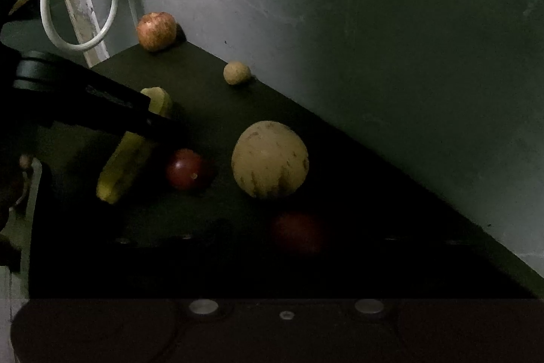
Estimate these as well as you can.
Operator: From the camera's view, is it untrue that the pale yellow melon is not to the left of the banana?
Robot: no
Operator: If a label said the small tan round fruit at <237, 72> is shorter than the red-yellow apple, would the label be inaccurate?
Robot: no
Operator: Pulled directly away from the camera, would the small tan round fruit at <237, 72> lead the way ahead of the banana?
Robot: yes
Operator: To get the pale yellow melon sharp after focusing on the small tan round fruit at <237, 72>, would the focus have to move closer in?
Robot: yes
Operator: If an opening were sized for the small tan round fruit at <237, 72> but the red-yellow apple needed to pass through, would it be too wide or too narrow?
Robot: too narrow
Operator: In a nearest-first ordering of the red-yellow apple and the banana by distance from the camera, would placing the banana second be correct or wrong?
Robot: wrong
